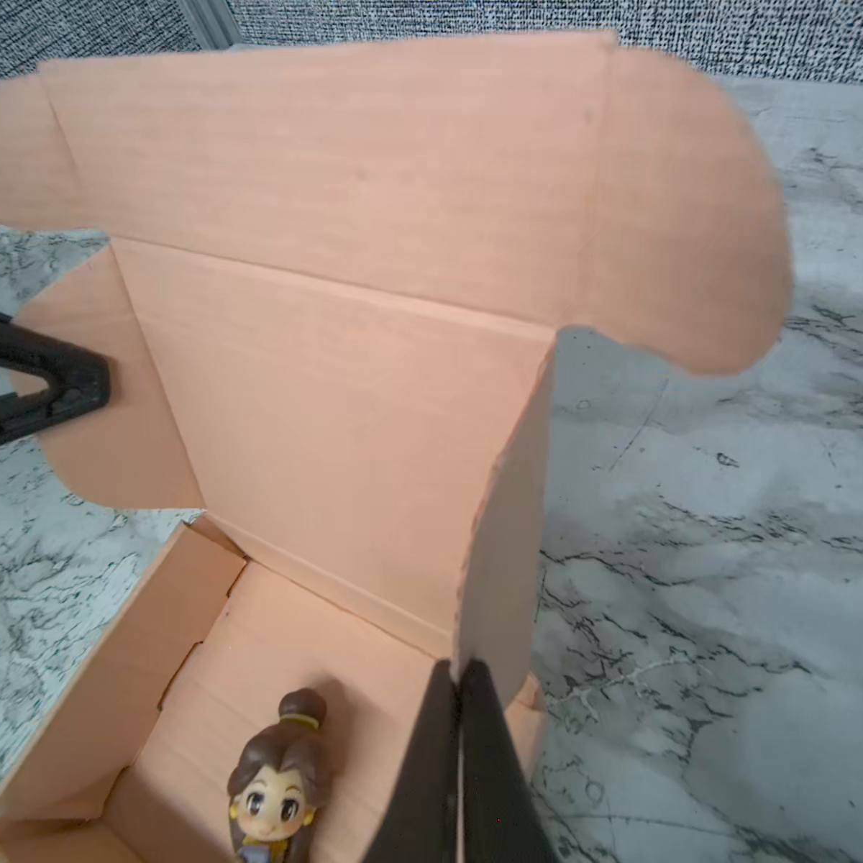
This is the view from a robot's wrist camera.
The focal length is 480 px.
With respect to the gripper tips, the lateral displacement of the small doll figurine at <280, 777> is 6 centimetres to the left.
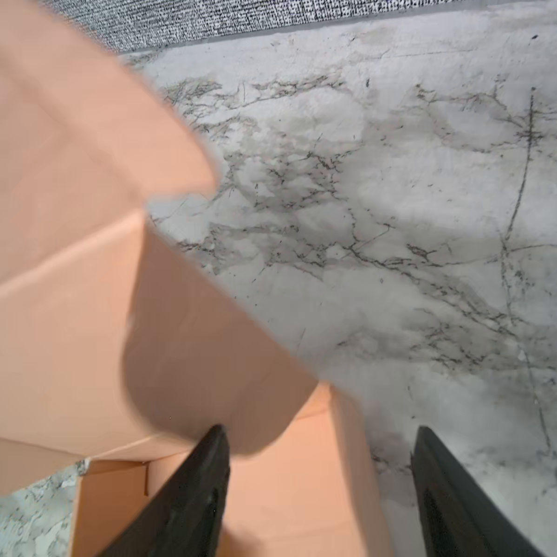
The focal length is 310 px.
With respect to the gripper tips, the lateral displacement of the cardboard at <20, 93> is 4 centimetres to the left.
